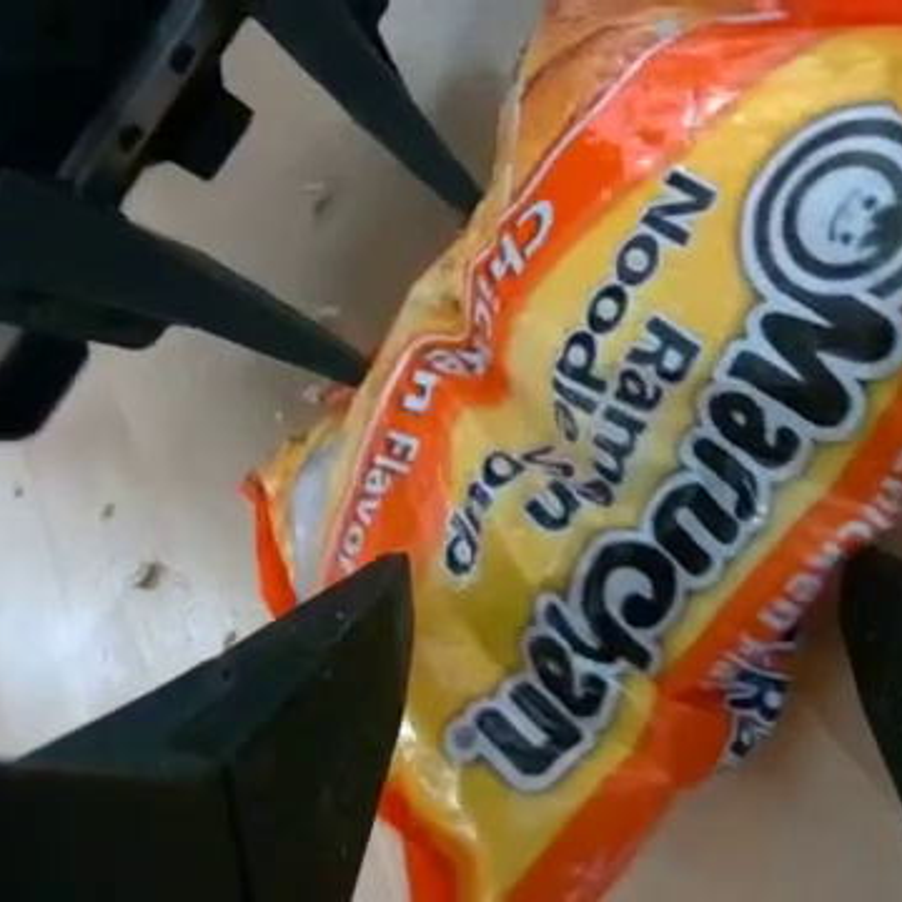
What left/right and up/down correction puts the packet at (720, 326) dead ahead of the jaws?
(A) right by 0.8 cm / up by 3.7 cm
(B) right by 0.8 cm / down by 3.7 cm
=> A
